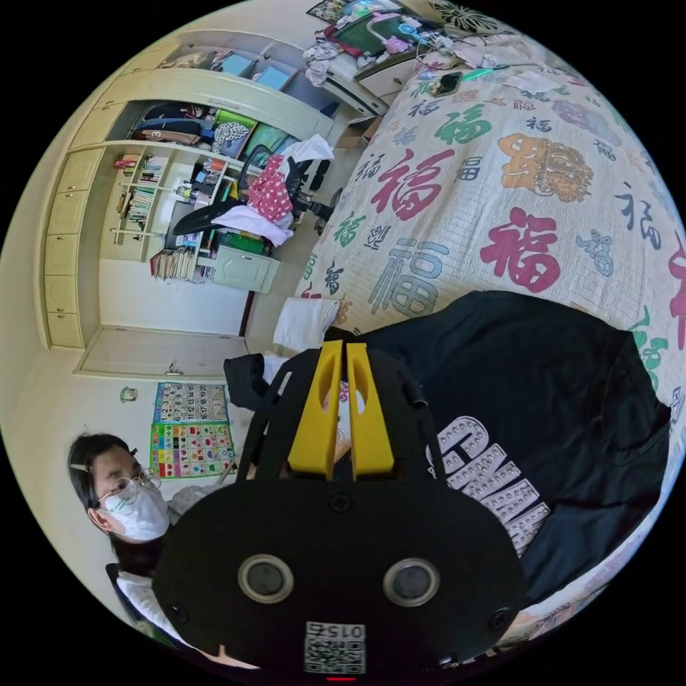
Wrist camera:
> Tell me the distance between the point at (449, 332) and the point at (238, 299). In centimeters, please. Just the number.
272
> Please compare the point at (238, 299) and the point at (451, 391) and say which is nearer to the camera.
point at (451, 391)
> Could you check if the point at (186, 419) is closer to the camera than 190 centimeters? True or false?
True.
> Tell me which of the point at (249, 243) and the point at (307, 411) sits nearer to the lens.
point at (307, 411)
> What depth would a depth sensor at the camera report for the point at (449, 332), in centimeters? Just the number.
24
